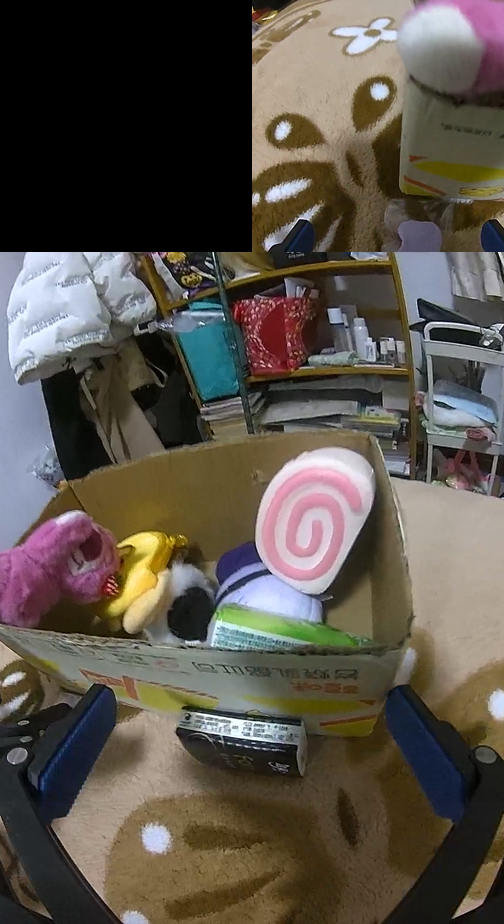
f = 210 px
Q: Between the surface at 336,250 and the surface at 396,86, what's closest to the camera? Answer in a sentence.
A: It looks like the surface at 336,250 is nearer.
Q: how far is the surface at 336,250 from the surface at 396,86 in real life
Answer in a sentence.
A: That's roughly 144mm.
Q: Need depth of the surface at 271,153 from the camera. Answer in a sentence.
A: I'd say 167mm.
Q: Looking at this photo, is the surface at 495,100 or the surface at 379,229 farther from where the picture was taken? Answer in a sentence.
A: The surface at 379,229 is farther.
